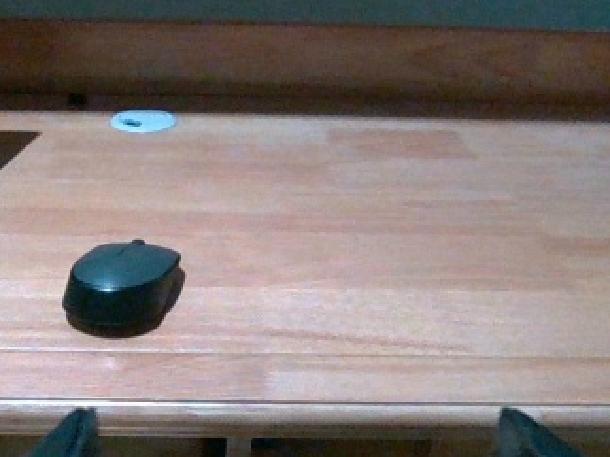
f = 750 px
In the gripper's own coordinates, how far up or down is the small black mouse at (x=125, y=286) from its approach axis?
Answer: 156 millimetres down
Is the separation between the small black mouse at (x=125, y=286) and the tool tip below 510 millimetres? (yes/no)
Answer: yes
